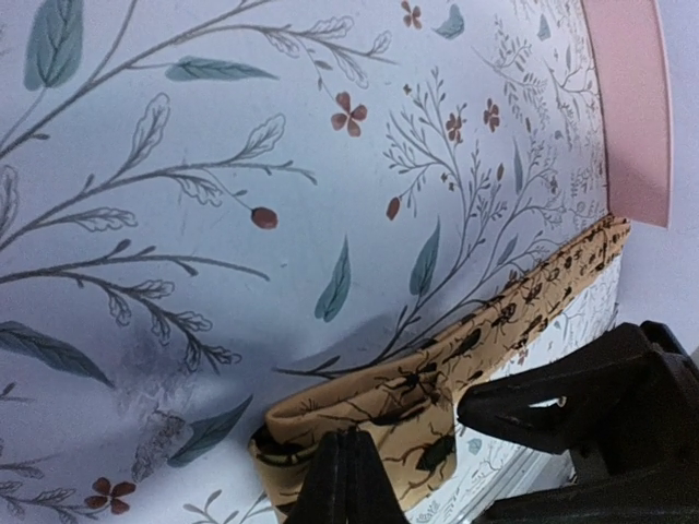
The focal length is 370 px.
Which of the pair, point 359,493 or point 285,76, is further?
point 285,76

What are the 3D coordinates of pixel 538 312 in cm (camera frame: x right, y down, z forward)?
(12.5, 3.6, 21.8)

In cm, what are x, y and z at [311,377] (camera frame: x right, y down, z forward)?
(-1.1, 3.9, 11.5)

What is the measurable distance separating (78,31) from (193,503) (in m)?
0.131

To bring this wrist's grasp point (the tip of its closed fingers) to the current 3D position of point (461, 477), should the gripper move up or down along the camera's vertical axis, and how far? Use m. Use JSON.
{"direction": "down", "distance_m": 0.099}

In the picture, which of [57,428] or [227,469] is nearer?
[57,428]

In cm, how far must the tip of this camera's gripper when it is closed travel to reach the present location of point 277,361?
3.2

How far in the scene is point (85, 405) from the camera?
0.230 feet

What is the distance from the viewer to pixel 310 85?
0.323 ft

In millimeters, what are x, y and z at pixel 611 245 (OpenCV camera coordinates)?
(324, -14, 378)

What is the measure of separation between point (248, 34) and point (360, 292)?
86 millimetres

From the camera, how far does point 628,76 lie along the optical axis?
0.283 meters

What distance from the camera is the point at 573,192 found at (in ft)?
0.895

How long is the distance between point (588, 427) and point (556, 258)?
0.479 feet

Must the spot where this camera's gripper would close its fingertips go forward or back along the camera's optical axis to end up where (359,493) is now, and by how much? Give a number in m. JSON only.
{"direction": "back", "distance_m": 0.030}

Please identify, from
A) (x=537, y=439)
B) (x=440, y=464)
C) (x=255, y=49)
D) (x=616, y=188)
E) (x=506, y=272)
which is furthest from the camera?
(x=616, y=188)

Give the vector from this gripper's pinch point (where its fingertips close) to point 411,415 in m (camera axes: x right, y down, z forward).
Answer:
(0.019, -0.004, 0.010)

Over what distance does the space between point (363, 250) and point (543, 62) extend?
0.202m

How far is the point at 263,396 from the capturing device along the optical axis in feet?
0.342

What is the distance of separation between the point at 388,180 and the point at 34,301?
110mm

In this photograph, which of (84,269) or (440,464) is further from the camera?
(440,464)

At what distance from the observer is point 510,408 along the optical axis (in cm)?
12.0

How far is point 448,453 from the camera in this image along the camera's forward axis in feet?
0.361

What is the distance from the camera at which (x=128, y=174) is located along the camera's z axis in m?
0.072

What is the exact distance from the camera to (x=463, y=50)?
5.64 inches

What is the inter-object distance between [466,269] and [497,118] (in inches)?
3.08

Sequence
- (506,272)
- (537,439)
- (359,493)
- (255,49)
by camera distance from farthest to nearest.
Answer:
(506,272)
(537,439)
(255,49)
(359,493)
